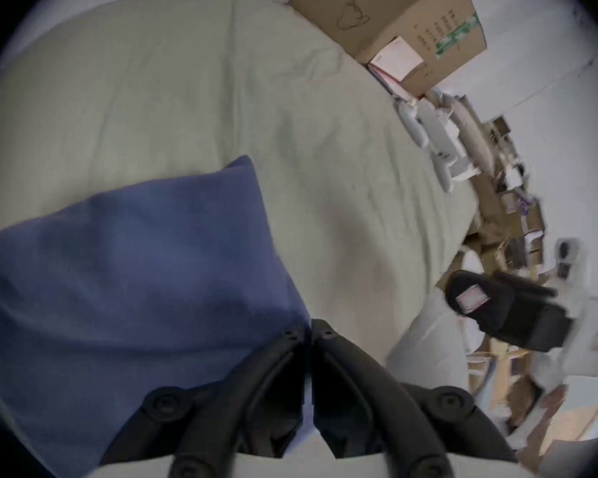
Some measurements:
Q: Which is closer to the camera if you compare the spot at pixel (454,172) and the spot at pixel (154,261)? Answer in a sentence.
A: Weighing the spot at pixel (454,172) against the spot at pixel (154,261) for camera distance, the nearer is the spot at pixel (154,261).
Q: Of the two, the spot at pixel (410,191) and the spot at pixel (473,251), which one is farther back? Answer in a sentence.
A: Comparing how far the spot at pixel (410,191) and the spot at pixel (473,251) are from the camera, the farther is the spot at pixel (473,251).
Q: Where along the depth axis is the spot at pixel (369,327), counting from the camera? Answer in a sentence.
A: Relative to the camera, the spot at pixel (369,327) sits at a depth of 6.9 in.
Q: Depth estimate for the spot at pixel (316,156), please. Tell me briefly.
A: The depth of the spot at pixel (316,156) is 7.8 in.
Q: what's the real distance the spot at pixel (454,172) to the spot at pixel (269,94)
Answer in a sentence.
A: Taking depth into account, the spot at pixel (454,172) and the spot at pixel (269,94) are 21.7 in apart.
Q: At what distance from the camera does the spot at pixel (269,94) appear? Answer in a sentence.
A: Seen from the camera, the spot at pixel (269,94) lies at a depth of 7.6 in.
